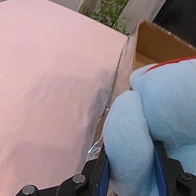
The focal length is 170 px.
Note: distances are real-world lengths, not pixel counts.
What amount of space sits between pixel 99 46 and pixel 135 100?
0.417 meters

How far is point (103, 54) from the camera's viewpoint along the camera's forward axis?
1.524 feet

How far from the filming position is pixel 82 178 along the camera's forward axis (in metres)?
0.078

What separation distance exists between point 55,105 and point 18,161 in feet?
0.370

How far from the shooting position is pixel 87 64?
1.285 feet

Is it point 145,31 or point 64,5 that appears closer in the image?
point 145,31

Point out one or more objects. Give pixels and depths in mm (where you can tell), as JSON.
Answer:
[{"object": "open cardboard box", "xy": [156, 45]}, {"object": "light blue plush toy", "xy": [189, 109], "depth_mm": 94}, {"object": "pink cloth", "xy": [8, 95], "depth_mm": 243}]

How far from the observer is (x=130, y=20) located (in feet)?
3.782

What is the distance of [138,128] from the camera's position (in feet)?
0.326

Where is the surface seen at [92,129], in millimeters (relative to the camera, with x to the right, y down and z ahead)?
(-10, 50, 263)

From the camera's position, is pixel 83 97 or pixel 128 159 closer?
pixel 128 159

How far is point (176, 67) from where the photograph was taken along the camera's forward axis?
109 millimetres

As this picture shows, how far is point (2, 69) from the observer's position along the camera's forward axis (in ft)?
0.892

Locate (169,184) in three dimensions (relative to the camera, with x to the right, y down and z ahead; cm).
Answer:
(3.2, 4.1, 6.8)

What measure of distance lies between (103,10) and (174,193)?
1.178 m

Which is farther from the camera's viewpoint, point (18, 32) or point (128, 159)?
point (18, 32)

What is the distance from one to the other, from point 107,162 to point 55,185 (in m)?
0.118

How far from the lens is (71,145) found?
229 millimetres
